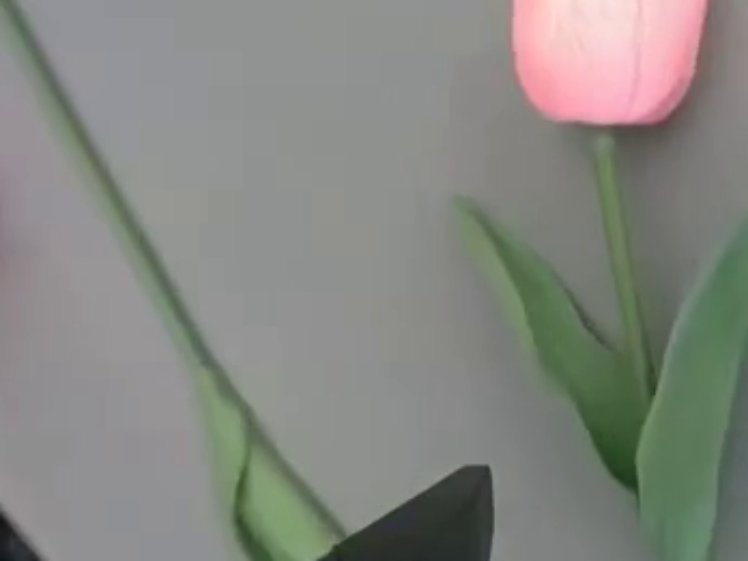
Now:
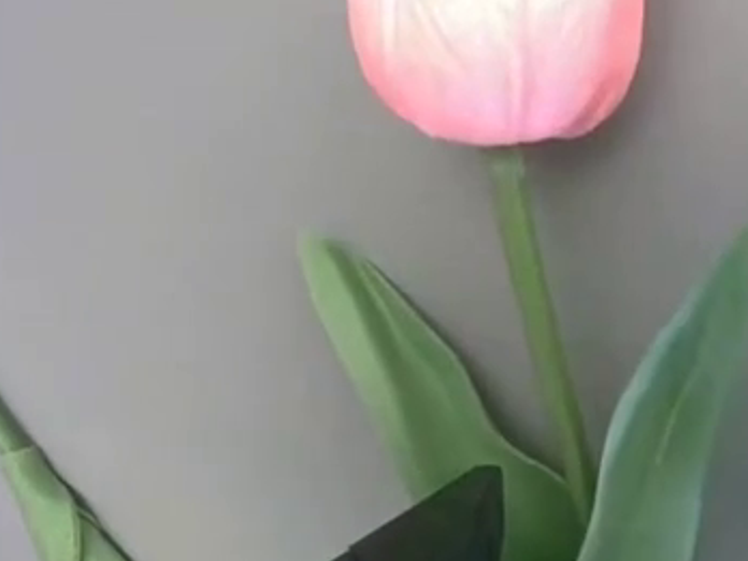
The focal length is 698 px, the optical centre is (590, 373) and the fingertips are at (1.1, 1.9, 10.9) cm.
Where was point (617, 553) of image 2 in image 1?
[672, 427]
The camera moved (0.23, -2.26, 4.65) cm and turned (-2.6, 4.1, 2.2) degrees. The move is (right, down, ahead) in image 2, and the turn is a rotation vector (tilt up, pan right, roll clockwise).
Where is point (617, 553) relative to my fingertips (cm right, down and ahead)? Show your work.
Same point in image 1: (672, 427)
Lens distortion: small
Without the rotation = (672, 427) rotated by (2.6, -4.1, -2.2) degrees = (623, 393)
Shift in y = 393 - 553 = -160 px
Pixels from centre = 393 - 373 = 20 px
Depth = (focal length * move down - pixels from centre * move ahead) / shift = (698 * (-2.26) - 20 * 4.65) / (-160) = (-1577.48 - 93) / (-160) = -1670.48 / (-160) = 10.4 cm
Right of the camera = (x - centre x) * depth / focal length = (617 - 590) * 10.4 / 698 = 0.4 cm
Down from the camera = (y - centre y) * depth / focal length = (553 - 373) * 10.4 / 698 = 2.7 cm
From the fingertips = (right, down, depth) - fingertips = (0.4, 2.7, 10.4) - (1.1, 1.9, 10.9) = (-0.7, 0.8, -0.5) cm
Between the fingers? yes
